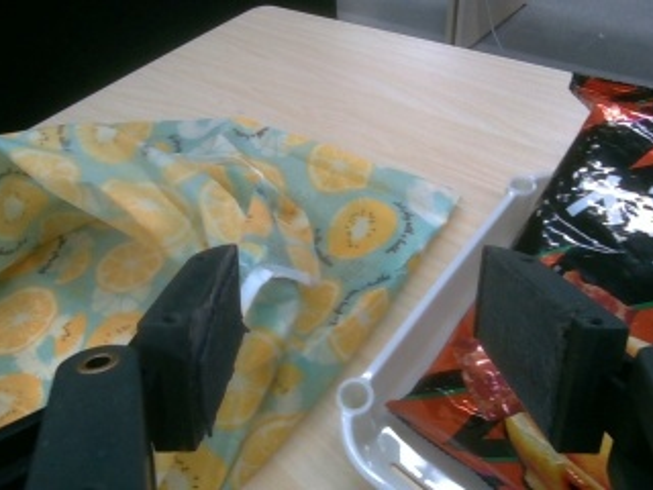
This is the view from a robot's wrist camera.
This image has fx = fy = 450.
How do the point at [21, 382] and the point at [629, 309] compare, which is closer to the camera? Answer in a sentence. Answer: In the depth comparison of the point at [21, 382] and the point at [629, 309], the closer one is the point at [629, 309].
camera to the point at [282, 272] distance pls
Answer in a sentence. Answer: From the lens, the point at [282, 272] is about 19.5cm away.
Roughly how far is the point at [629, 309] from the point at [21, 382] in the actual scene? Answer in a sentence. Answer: Between the point at [629, 309] and the point at [21, 382], the distance is 31.6cm.
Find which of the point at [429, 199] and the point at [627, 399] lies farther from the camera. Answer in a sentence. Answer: Depth comparison of the point at [429, 199] and the point at [627, 399]: the farther is the point at [429, 199].
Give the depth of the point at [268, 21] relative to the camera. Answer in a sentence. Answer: Measured from the camera, the point at [268, 21] is 54.7cm away.
